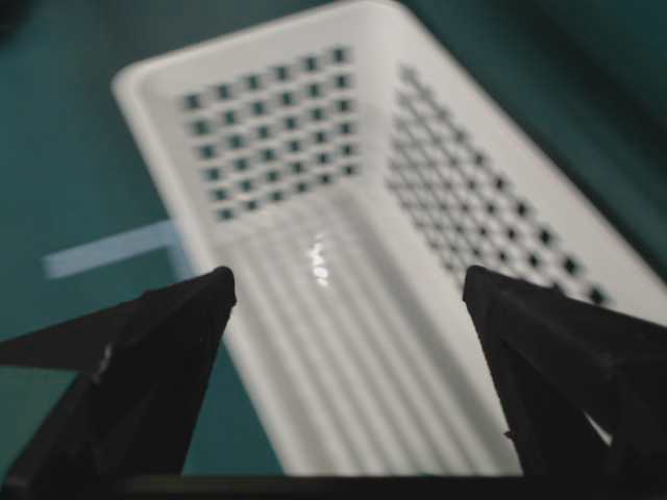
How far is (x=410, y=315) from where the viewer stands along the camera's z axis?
14.29 inches

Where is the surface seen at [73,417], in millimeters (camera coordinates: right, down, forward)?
(-31, 19, 81)

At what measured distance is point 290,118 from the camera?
1.183 ft

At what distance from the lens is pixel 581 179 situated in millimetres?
399

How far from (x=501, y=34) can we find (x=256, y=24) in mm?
185

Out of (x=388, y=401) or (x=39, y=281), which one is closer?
(x=388, y=401)

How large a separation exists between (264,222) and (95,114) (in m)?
0.162

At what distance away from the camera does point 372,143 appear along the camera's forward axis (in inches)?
15.13

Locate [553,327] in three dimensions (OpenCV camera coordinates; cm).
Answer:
(3.5, 1.1, 10.6)

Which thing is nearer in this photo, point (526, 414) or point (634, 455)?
point (634, 455)

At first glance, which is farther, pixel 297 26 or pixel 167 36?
pixel 167 36

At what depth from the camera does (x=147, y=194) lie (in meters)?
0.423

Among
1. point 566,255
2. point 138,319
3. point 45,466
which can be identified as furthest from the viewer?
point 566,255

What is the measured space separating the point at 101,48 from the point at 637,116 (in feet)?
1.235

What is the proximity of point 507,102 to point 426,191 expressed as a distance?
13.0cm

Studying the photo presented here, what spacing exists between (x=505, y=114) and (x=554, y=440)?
358 millimetres

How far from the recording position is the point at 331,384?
1.117ft

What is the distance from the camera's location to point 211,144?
35.4 cm

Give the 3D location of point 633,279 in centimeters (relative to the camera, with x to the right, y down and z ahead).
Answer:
(10.4, 0.7, 23.2)

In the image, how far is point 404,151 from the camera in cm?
36.1

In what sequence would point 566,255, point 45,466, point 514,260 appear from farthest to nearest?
point 514,260
point 566,255
point 45,466

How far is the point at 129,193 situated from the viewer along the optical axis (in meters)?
0.423

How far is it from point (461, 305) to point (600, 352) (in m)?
0.269
